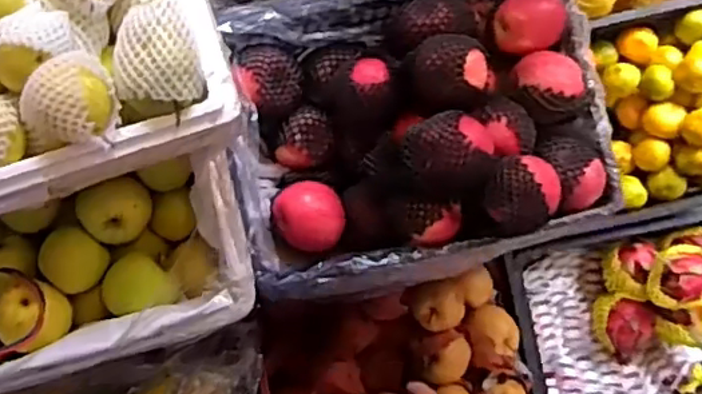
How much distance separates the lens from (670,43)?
4.701 feet

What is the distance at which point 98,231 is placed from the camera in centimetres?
81.8

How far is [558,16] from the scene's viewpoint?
38.63 inches

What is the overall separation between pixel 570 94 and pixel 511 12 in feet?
0.416

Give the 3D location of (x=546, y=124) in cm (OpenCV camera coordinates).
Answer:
(25.3, -9.3, 101.8)

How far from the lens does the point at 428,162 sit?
0.885 m

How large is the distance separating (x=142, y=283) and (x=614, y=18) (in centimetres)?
100.1

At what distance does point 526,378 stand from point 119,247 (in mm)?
728

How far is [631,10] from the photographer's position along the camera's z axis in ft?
4.640

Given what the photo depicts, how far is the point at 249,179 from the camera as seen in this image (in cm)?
91.9

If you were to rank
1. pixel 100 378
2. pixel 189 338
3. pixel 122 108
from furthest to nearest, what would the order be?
pixel 100 378 > pixel 189 338 > pixel 122 108

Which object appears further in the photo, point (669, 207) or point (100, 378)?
point (669, 207)

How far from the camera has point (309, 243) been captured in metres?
0.941

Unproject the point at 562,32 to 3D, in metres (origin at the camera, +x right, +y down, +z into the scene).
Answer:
(0.263, -0.206, 0.987)

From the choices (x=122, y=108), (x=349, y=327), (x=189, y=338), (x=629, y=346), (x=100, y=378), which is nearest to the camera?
(x=122, y=108)

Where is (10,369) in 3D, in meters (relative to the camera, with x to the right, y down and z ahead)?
(-0.363, 0.183, 0.757)

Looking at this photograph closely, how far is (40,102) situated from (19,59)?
0.050m

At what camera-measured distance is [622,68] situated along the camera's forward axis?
140.6cm

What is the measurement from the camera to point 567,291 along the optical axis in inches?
55.23

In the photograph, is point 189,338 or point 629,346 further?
point 629,346

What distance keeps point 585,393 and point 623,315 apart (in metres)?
0.161

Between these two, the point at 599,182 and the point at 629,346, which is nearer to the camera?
the point at 599,182

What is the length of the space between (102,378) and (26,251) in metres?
0.187
